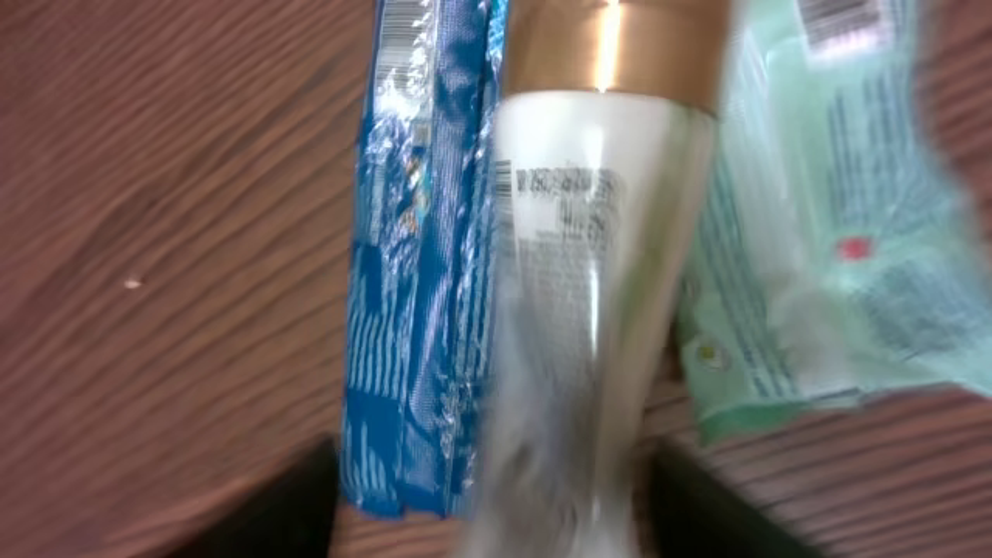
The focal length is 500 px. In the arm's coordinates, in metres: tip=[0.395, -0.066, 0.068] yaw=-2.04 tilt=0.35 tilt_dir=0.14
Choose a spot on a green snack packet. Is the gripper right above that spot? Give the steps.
Green snack packet: at (834, 310)
Where the gripper would land: (538, 351)
Error right in the image ≈ 0.073 m
Error up in the image ≈ 0.024 m
Image right, in the arm's axes = (cos(yaw), sin(yaw)) = (cos(-2.04), sin(-2.04)) = (-0.452, -0.892)
Image up, in the arm's axes = (-sin(yaw), cos(yaw)) = (0.892, -0.452)
Move = error right * image right + error up * image up = 0.073 * (-0.452, -0.892) + 0.024 * (0.892, -0.452) = (-0.012, -0.076) m
Target = tip + move = (0.395, -0.066) + (-0.012, -0.076) = (0.383, -0.142) m
Distance to move = sqrt((-0.012)^2 + (-0.076)^2) = 0.077 m
Lined up (within 0.02 m)? 0.077 >= 0.02, so no
